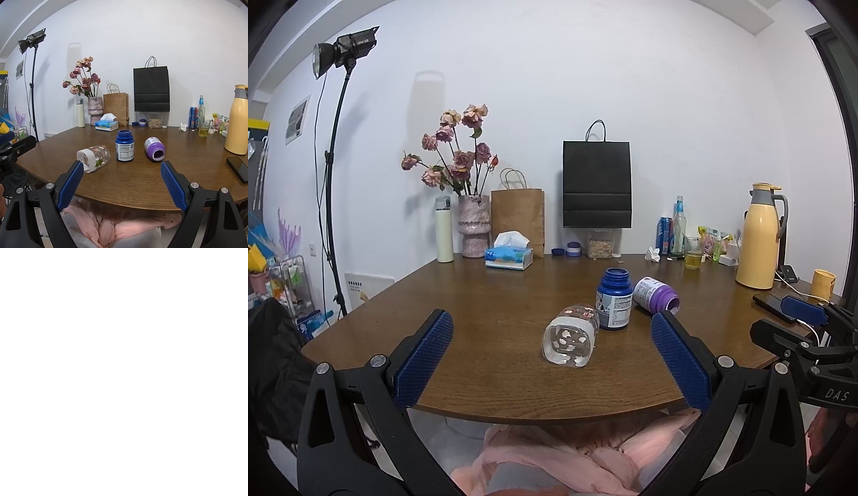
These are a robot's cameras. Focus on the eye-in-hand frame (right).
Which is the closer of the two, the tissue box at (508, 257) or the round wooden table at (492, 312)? The round wooden table sits closer.
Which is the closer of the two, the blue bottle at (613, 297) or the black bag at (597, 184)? The blue bottle sits closer.
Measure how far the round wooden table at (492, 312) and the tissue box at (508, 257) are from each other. They're about 30.6 centimetres apart.
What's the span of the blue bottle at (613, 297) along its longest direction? Approximately 10.5 centimetres.
